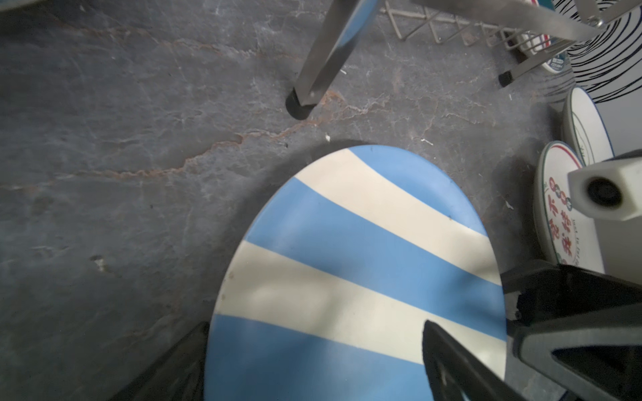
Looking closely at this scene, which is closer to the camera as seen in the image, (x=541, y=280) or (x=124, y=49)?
(x=124, y=49)

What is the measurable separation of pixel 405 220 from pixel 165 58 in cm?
15.6

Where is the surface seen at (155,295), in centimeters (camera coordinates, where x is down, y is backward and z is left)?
(3.5, -9.2, 6.7)

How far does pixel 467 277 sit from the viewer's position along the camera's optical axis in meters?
0.16

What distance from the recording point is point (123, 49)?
0.331 feet

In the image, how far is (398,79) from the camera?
191 mm

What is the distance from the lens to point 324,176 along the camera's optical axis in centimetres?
12.2

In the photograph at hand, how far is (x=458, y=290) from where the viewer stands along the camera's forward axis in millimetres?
159

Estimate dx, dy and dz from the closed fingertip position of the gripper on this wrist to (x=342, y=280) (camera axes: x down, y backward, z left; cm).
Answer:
(-1.3, -2.6, -1.3)

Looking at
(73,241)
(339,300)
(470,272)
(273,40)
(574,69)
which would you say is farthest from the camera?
(574,69)

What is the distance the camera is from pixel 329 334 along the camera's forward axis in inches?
4.43

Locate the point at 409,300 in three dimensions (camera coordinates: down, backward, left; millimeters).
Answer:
(56, -138, -55)

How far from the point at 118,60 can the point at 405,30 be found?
0.721 feet

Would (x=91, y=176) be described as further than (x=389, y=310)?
No

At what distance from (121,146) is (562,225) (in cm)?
45.3

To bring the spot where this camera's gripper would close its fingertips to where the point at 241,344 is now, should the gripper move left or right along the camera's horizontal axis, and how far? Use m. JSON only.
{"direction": "left", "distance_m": 0.031}

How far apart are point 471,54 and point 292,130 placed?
0.863 feet

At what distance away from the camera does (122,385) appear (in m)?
0.08

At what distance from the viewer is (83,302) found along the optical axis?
0.08m

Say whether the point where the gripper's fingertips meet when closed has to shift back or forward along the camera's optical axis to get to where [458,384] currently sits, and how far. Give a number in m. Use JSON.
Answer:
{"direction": "back", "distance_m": 0.023}

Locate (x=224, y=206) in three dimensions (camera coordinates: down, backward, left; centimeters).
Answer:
(0.1, -11.0, 4.6)

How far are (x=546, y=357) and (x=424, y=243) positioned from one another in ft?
0.26

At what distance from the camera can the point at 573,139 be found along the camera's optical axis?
1.052ft

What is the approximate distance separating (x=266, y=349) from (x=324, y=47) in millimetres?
125

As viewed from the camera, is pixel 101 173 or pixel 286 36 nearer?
pixel 101 173

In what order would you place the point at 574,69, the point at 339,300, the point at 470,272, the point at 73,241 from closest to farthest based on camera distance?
1. the point at 73,241
2. the point at 339,300
3. the point at 470,272
4. the point at 574,69

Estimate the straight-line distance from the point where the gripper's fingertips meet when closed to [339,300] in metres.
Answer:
0.03
